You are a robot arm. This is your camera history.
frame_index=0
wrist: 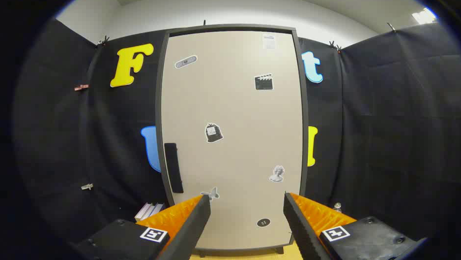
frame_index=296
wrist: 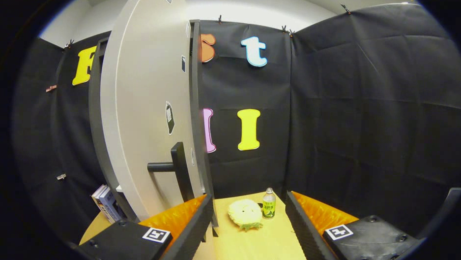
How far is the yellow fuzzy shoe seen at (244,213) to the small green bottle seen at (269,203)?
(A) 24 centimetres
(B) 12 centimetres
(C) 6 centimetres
(B)
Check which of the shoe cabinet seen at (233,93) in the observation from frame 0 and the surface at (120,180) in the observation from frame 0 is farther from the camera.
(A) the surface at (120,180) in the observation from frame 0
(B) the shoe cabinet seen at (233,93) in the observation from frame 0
(A)
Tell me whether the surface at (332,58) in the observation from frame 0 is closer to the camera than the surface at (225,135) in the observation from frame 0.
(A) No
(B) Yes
(A)
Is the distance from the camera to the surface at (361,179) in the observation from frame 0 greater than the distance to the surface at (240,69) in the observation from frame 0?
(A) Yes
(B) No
(A)
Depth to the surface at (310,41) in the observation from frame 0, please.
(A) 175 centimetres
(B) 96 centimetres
(B)
